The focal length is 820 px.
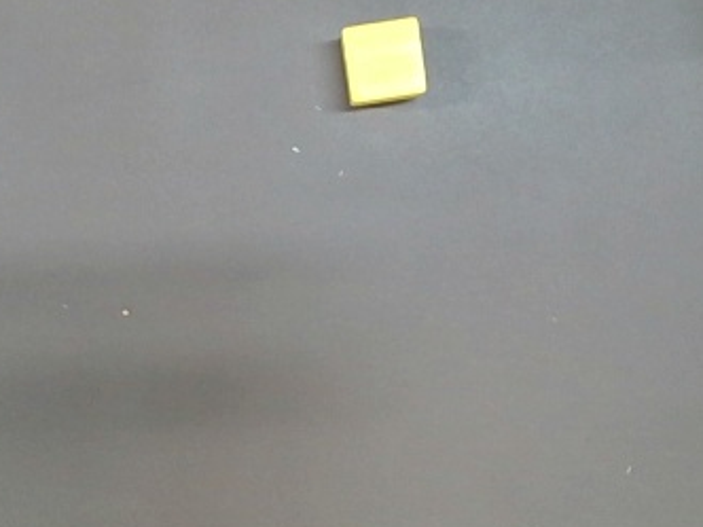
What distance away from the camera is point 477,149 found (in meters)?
0.587

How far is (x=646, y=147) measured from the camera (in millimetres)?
589

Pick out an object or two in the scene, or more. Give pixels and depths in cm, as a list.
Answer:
- block [384, 62]: 53.6 cm

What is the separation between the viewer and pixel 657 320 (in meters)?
0.606

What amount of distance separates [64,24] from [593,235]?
40.7 cm

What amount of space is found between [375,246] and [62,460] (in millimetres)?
287

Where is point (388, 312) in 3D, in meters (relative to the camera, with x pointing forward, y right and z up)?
(0.602, 0.026, -0.036)

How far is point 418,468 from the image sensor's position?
618 mm

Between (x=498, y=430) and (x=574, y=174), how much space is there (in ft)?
0.642

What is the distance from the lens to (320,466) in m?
0.617

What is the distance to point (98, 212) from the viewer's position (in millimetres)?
588

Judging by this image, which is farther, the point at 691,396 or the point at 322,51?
the point at 691,396

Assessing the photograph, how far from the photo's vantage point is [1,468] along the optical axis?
612 mm

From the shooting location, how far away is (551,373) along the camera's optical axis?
0.610 m

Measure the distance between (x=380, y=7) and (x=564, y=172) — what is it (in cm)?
17.5

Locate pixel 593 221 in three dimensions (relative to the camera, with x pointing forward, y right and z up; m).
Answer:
(0.596, 0.173, 0.030)

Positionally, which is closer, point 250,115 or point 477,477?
point 250,115
